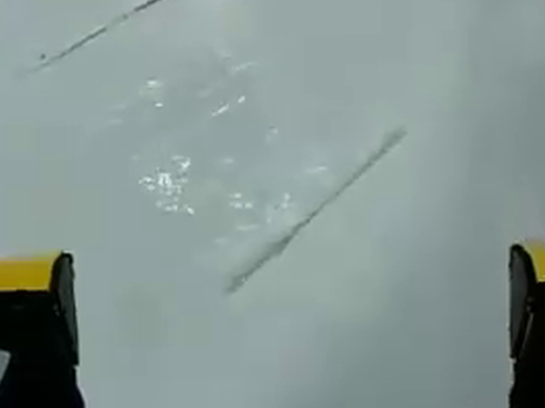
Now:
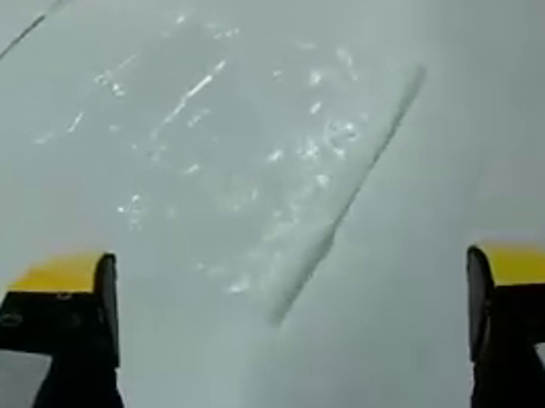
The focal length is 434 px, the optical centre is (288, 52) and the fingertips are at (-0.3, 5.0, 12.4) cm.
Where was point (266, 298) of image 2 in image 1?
[226, 273]
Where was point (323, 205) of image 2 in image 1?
[292, 212]
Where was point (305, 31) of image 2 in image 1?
[325, 81]
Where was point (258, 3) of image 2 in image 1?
[292, 51]
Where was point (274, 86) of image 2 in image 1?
[286, 119]
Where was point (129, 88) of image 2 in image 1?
[168, 104]
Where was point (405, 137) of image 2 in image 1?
[375, 173]
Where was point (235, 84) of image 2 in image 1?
[255, 113]
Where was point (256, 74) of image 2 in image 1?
[274, 108]
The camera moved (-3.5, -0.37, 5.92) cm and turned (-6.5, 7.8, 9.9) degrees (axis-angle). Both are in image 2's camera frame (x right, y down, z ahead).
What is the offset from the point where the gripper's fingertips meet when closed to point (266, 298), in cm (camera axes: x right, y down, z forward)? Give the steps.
In image 1: (226, 273)
Lens distortion: large, but it has little effect on this depth
Corrected for the turn = (226, 273) rotated by (6.5, -7.8, -9.9) degrees = (203, 230)
Parallax in y = 230 - 298 = -68 px
Pixels from centre = 230 - 52 = 178 px
Depth = (focal length * move down - pixels from centre * move ahead) / parallax = (434 * (-0.37) - 178 * 5.92) / (-68) = (-160.58 - 1053.76) / (-68) = -1214.34 / (-68) = 17.9 cm
Right of the camera ~ -1.0 cm
Down from the camera ~ 11.5 cm
Offset = (right, down, depth) - fingertips = (-1.0, 11.5, 17.9) - (-0.3, 5.0, 12.4) = (-0.7, 6.5, 5.5) cm
Is that point where the fingertips would close? no
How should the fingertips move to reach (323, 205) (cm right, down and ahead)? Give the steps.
In image 1: (292, 212)
Lens distortion: small
Corrected for the turn = (292, 212) rotated by (6.5, -7.8, -9.9) degrees = (256, 161)
Parallax in x = 256 - 323 = -67 px
Pixels from centre = 256 - 288 = -32 px
Depth = (focal length * move right - pixels from centre * move ahead) / parallax = (434 * (-3.5) - (-32) * 5.92) / (-67) = (-1519 - (-189.44)) / (-67) = -1329.56 / (-67) = 19.8 cm
Right of the camera ~ 1.7 cm
Down from the camera ~ 7.3 cm
Offset = (right, down, depth) - fingertips = (1.7, 7.3, 19.8) - (-0.3, 5.0, 12.4) = (2.0, 2.3, 7.4) cm
Is that point where the fingertips would close? no
